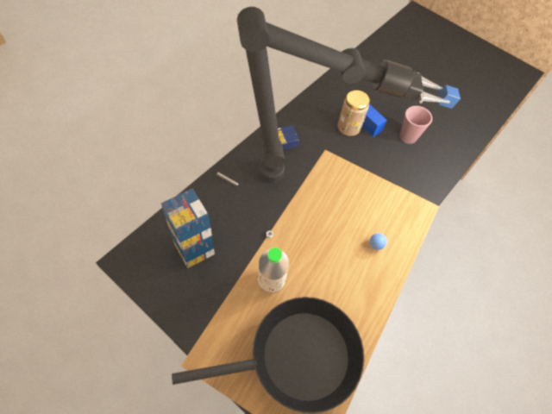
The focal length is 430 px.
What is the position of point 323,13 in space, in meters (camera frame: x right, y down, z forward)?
(0.288, -1.167, 2.585)

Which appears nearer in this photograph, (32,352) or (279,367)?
(279,367)

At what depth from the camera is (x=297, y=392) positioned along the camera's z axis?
0.913 metres

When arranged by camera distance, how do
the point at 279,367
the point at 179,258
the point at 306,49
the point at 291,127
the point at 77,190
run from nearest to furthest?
the point at 306,49
the point at 279,367
the point at 179,258
the point at 291,127
the point at 77,190

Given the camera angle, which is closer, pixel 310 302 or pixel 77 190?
pixel 310 302

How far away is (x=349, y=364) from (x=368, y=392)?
2.324ft

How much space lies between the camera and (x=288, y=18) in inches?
100.02

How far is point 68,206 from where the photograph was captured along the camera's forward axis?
1838 millimetres

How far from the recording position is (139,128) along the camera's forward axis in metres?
2.069

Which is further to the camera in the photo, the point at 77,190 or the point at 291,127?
the point at 77,190

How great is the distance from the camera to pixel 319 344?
0.964 m

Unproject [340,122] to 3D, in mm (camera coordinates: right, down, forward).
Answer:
(188, -245, 1252)

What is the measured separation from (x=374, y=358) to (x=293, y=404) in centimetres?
82.1

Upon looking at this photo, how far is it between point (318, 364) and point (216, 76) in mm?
1735

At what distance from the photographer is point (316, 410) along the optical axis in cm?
86.5

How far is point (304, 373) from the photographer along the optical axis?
3.056ft

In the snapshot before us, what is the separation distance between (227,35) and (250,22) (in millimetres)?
1827

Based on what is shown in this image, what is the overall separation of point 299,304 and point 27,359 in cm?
113.5

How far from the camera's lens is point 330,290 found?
1.033 meters

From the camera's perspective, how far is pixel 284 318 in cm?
98.7

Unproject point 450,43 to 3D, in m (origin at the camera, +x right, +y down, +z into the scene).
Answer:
(0.614, -0.575, 1.508)

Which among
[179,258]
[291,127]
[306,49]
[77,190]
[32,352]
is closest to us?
[306,49]

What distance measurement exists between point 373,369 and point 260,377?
84.4 cm
